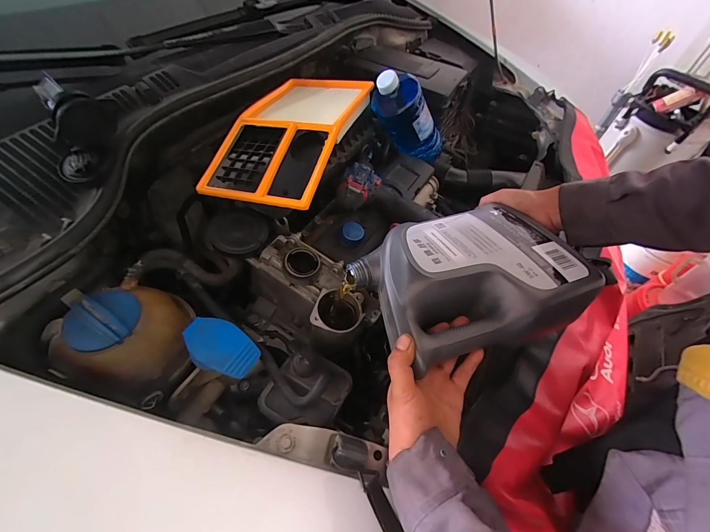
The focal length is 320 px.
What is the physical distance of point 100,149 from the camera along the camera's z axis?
42.3 cm

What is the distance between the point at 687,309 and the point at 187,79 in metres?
1.657

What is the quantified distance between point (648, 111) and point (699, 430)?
1781 mm

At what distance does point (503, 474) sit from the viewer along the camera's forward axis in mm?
378

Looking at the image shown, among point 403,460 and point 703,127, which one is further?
point 703,127

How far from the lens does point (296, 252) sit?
0.493 meters

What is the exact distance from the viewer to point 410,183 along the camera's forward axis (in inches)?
27.36

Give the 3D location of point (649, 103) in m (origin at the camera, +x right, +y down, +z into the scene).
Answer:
(1.279, -0.707, 1.372)

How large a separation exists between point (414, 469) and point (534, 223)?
374 mm

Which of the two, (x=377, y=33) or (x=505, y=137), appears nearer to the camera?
(x=377, y=33)

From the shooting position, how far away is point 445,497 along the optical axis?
26.7 centimetres

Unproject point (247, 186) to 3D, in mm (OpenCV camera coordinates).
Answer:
(-165, -122, 482)

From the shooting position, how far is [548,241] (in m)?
0.433

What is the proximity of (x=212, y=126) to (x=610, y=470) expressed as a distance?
835 millimetres

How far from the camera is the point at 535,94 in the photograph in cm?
94.4

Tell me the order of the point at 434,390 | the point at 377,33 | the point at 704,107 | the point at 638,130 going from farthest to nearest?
the point at 638,130 → the point at 704,107 → the point at 377,33 → the point at 434,390

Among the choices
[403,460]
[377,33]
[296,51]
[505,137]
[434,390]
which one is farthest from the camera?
[505,137]

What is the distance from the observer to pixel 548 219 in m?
0.468

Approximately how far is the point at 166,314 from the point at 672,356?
149.7 cm

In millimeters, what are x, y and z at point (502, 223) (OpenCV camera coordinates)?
(219, -64, 466)

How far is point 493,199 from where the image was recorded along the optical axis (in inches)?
20.66

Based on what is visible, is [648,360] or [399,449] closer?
[399,449]

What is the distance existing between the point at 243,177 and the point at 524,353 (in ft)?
1.630
